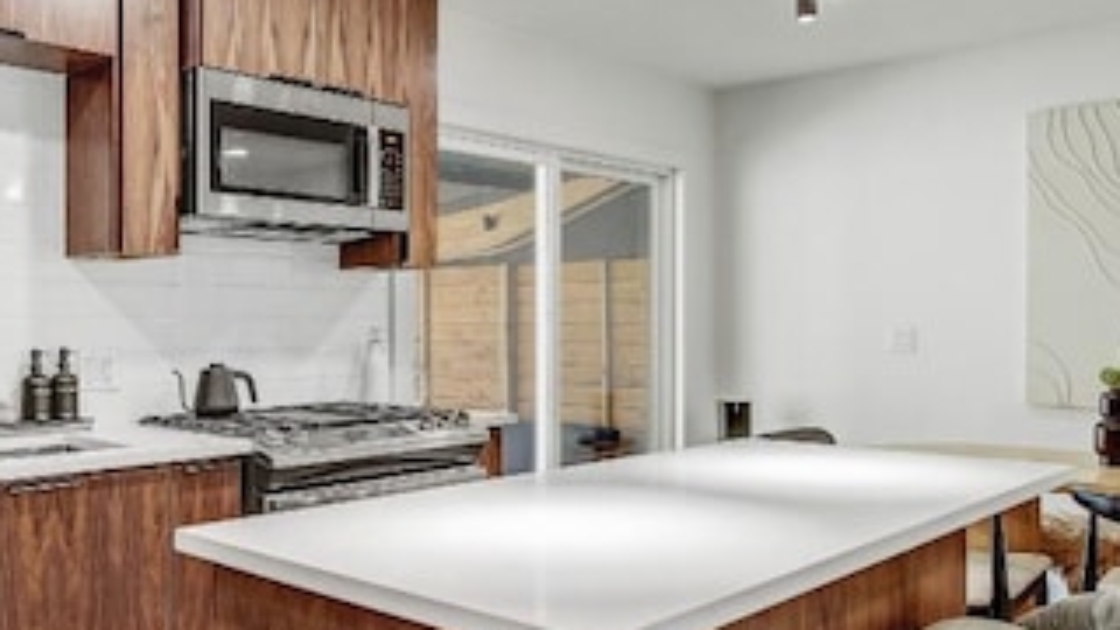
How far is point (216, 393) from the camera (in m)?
3.453
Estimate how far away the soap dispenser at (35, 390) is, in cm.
310.2
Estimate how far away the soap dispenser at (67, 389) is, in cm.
313.9
